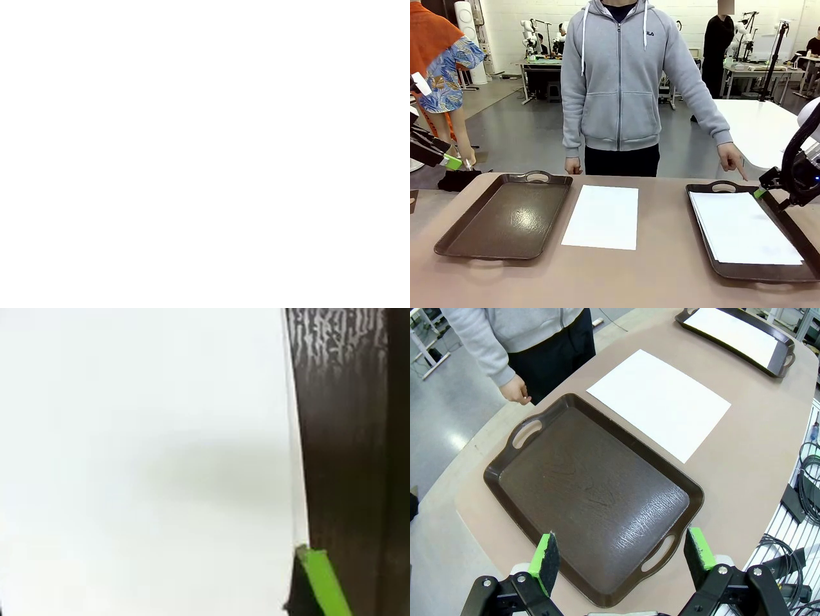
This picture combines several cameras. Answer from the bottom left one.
the stacked sheets at (91, 399) distance to camera (millimeters): 220
sensor-to-point at (369, 527) distance (millimeters): 193
depth of the point at (314, 444) (millimeters): 191
camera distance difference the point at (78, 420) vs the point at (271, 393) (millimeters): 35
the point at (314, 444)–the stacked sheets at (91, 399) distance (millimeters): 88
the point at (75, 573) observed depth (millimeters): 255
the point at (125, 503) camera distance (millimeters): 230
measured depth of the point at (220, 591) (millimeters): 226
